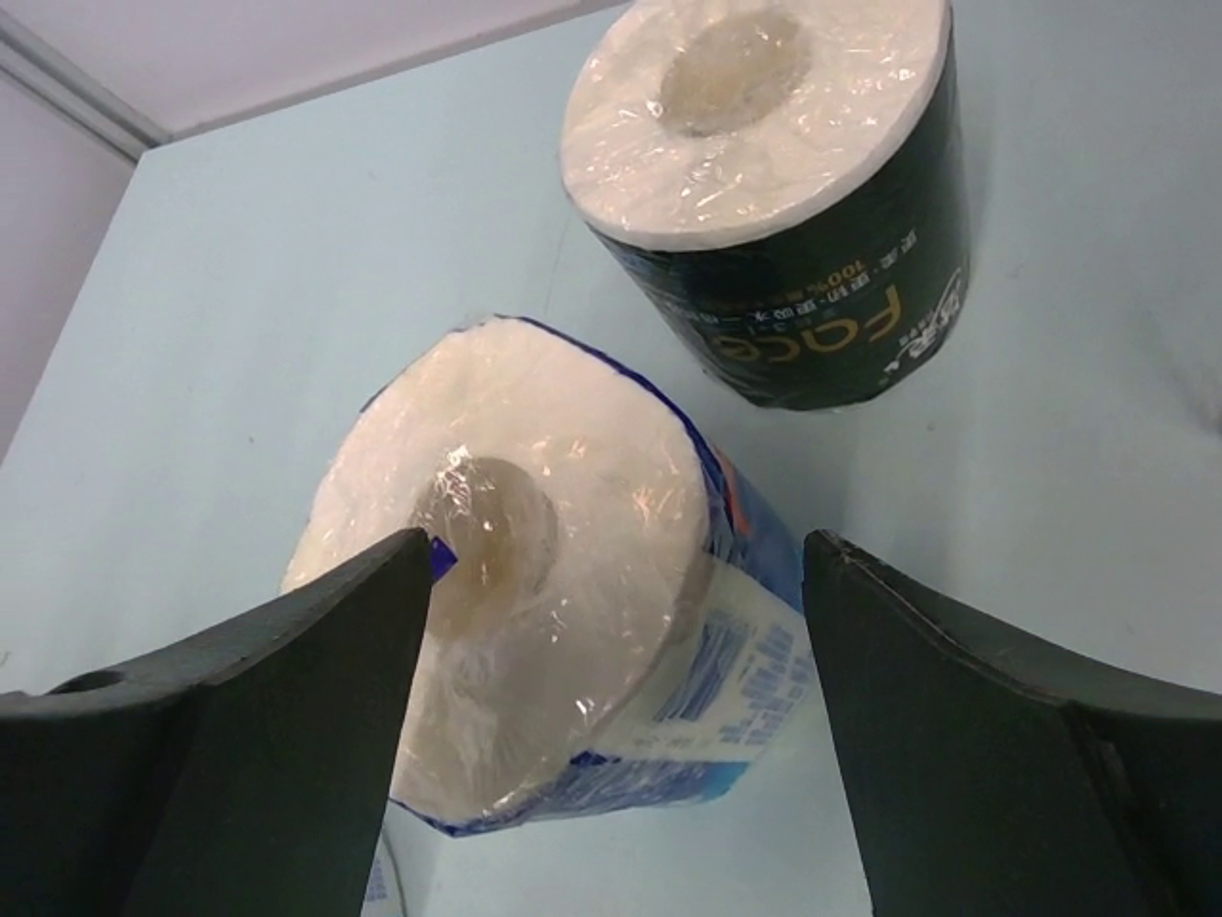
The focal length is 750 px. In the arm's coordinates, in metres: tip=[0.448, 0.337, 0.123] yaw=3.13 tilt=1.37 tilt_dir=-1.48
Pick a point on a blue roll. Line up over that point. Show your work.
Blue roll: pixel (556, 612)
Going straight down, the gripper lands at: (613, 548)
Offset right in the picture ≈ -0.008 m
Offset up in the picture ≈ -0.014 m
Picture right, in the arm's axes = (cos(yaw), sin(yaw)) = (cos(3.13), sin(3.13)) = (-1.000, 0.012)
Picture up, in the arm's axes = (-sin(yaw), cos(yaw)) = (-0.012, -1.000)
Move = offset right * picture right + offset up * picture up = -0.008 * (-1.000, 0.012) + (-0.014) * (-0.012, -1.000) = (0.008, 0.014) m
Target = tip + move = (0.448, 0.337) + (0.008, 0.014) = (0.456, 0.351) m
Length of the move = sqrt(0.008^2 + 0.014^2) = 0.016 m
Already lined up (within 0.02 m)? 0.016 < 0.02, so yes
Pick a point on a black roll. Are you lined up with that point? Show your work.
Black roll: pixel (774, 191)
Going straight down, the gripper lands at: (613, 548)
Offset right in the picture ≈ 0.040 m
Offset up in the picture ≈ 0.077 m
Picture right, in the arm's axes = (cos(yaw), sin(yaw)) = (cos(3.13), sin(3.13)) = (-1.000, 0.012)
Picture up, in the arm's axes = (-sin(yaw), cos(yaw)) = (-0.012, -1.000)
Move = offset right * picture right + offset up * picture up = 0.040 * (-1.000, 0.012) + 0.077 * (-0.012, -1.000) = (-0.041, -0.077) m
Target = tip + move = (0.448, 0.337) + (-0.041, -0.077) = (0.407, 0.260) m
Length of the move = sqrt((-0.041)^2 + (-0.077)^2) = 0.087 m
Lined up (within 0.02 m)? 0.087 >= 0.02, so no
